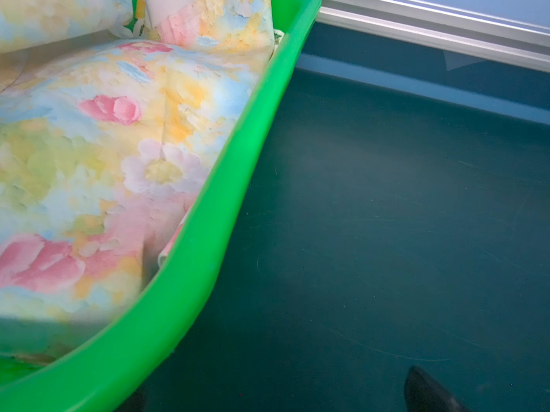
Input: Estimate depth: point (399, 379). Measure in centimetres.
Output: It's 14.5 cm away.
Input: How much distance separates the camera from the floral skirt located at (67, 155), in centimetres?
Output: Maybe 13.2 cm.
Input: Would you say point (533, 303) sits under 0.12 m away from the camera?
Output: no
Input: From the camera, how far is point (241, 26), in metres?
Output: Maybe 0.250 m.
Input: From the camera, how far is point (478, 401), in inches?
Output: That's 5.6 in.
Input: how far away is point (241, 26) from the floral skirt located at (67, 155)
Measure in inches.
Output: About 7.5 in, straight-line.
